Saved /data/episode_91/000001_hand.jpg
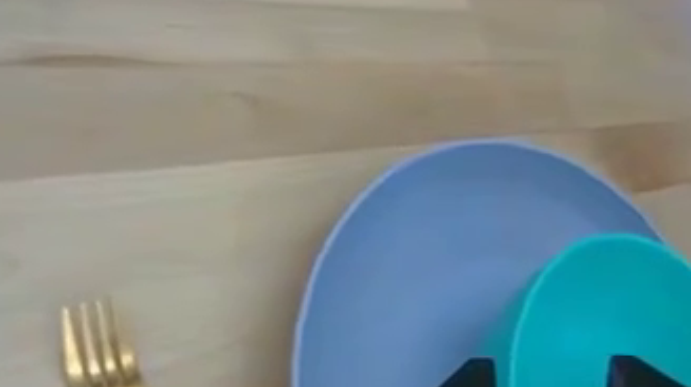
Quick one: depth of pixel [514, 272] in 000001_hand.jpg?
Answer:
13.8 in
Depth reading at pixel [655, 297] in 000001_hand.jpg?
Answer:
11.9 in
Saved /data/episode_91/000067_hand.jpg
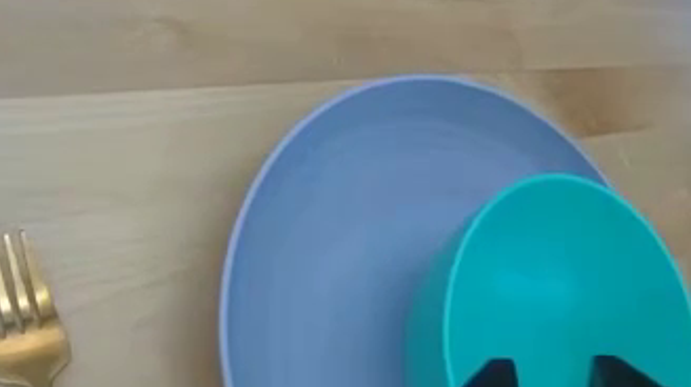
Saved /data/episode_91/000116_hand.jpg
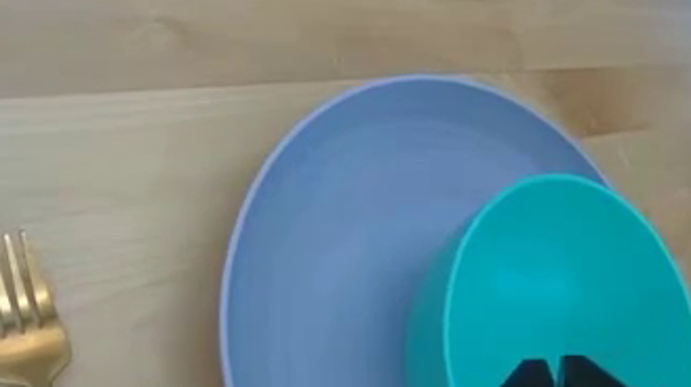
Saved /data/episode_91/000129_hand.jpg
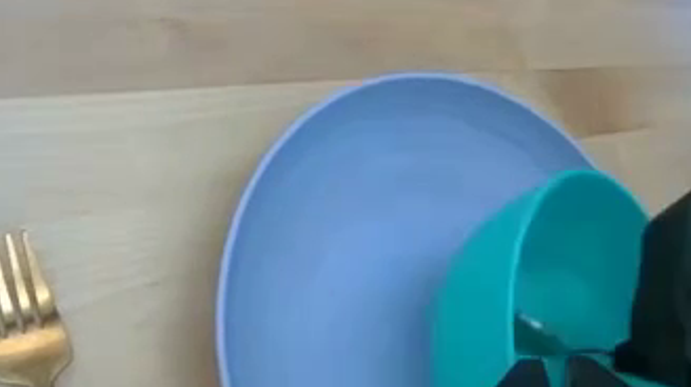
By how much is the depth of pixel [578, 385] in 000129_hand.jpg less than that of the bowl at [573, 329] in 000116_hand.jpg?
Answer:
9.7 in
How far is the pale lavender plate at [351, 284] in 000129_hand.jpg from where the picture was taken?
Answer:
12.4 in
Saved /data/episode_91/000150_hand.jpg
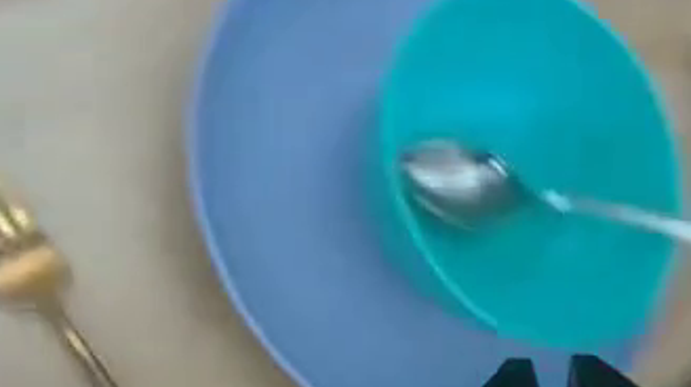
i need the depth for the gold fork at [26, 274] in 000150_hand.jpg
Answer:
10.1 in
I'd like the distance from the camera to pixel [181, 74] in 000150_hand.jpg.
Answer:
11.9 in
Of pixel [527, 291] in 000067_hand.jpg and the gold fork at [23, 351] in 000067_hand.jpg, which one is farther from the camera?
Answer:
pixel [527, 291] in 000067_hand.jpg
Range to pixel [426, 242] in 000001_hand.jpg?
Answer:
13.1 in
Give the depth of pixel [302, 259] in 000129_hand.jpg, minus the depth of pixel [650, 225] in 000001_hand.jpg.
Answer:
-2.5 in
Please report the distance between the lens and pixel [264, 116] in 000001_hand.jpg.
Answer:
13.0 in
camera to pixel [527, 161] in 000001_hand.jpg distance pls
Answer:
13.8 in
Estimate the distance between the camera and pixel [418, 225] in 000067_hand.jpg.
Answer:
13.4 in
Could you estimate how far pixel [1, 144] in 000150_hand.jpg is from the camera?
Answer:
10.6 in
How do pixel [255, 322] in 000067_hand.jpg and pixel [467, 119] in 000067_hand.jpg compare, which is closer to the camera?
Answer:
pixel [255, 322] in 000067_hand.jpg
